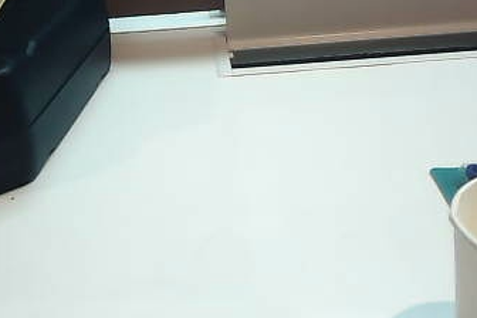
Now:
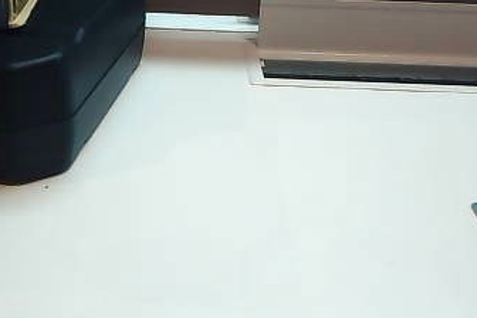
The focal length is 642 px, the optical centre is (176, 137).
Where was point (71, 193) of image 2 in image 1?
[38, 202]
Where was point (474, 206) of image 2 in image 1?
[432, 172]
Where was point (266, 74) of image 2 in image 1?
[234, 65]
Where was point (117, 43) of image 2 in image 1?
[75, 51]
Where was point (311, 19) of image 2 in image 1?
[276, 5]
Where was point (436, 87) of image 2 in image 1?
[403, 58]
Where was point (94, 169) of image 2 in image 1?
[59, 176]
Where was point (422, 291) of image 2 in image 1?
[374, 261]
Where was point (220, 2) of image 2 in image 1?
out of view
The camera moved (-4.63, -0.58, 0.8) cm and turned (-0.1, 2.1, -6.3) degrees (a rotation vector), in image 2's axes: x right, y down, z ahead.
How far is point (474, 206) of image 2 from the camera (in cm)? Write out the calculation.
Same point in image 1: (432, 172)
Lens distortion: small
Corrected for the turn = (432, 172) rotated by (0.1, -2.1, 6.3) degrees = (400, 197)
Parallax in x = 400 - 474 = -74 px
Pixels from centre = 400 - 176 = 224 px
Depth = (focal length * move right - pixels from centre * move ahead) / parallax = (642 * (-4.63) - 224 * 0.8) / (-74) = (-2972.46 - 179.2) / (-74) = -3151.66 / (-74) = 42.6 cm
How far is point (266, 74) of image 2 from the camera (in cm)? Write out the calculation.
Same point in image 1: (234, 65)
Lens distortion: small
Corrected for the turn = (234, 65) rotated by (0.1, -2.1, 6.3) degrees = (218, 70)
Parallax in x = 218 - 266 = -48 px
Pixels from centre = 218 - 176 = 42 px
Depth = (focal length * move right - pixels from centre * move ahead) / parallax = (642 * (-4.63) - 42 * 0.8) / (-48) = (-2972.46 - 33.6) / (-48) = -3006.06 / (-48) = 62.6 cm
